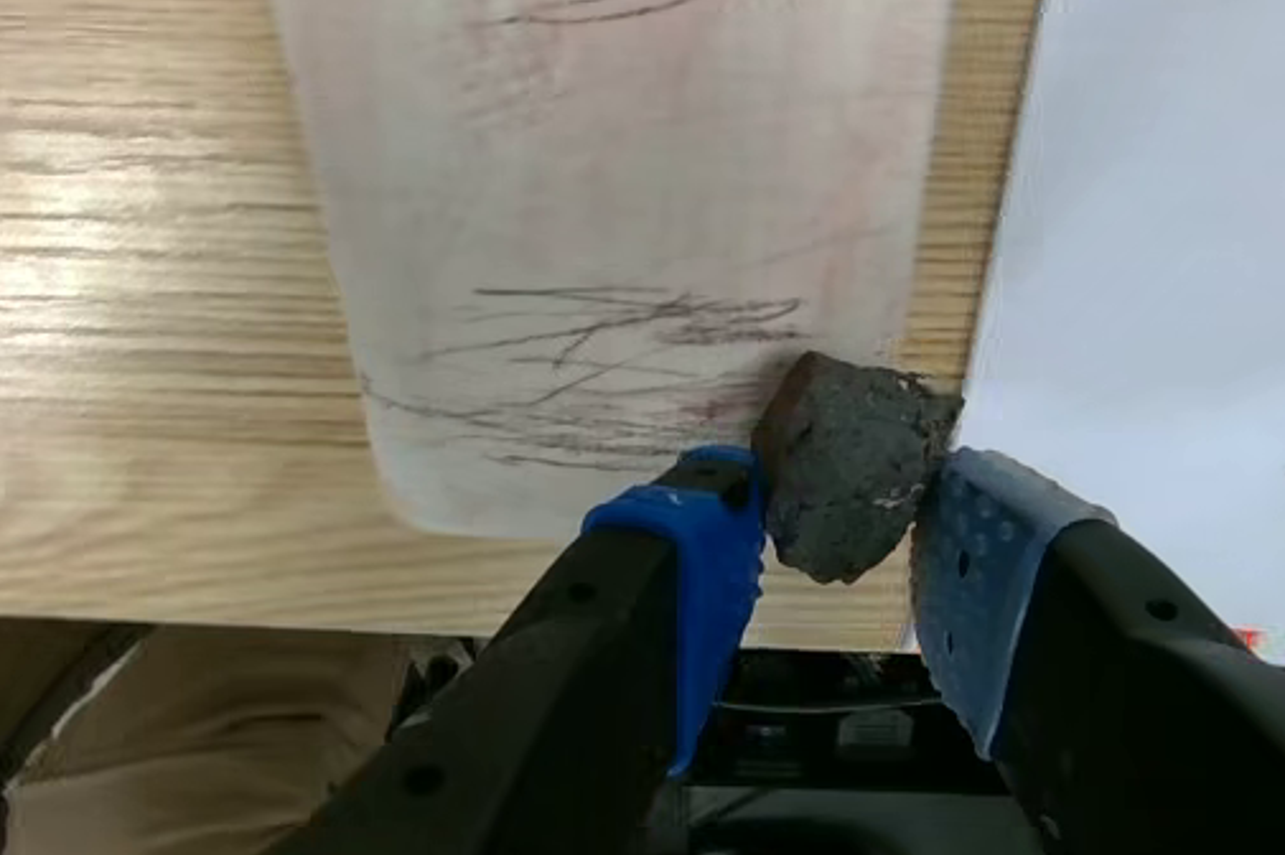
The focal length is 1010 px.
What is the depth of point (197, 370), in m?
0.127
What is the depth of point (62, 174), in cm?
11.1
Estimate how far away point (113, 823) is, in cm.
48.8
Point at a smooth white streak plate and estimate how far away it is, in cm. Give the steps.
Location: (591, 184)
Edges: (321, 194), (922, 194)
Size in the image = 922 - 321 = 601 px
Physical size: about 6.0 cm
Depth = focal length * physical size / size in the image = 1010 * 6.0 / 601 = 10.1 cm
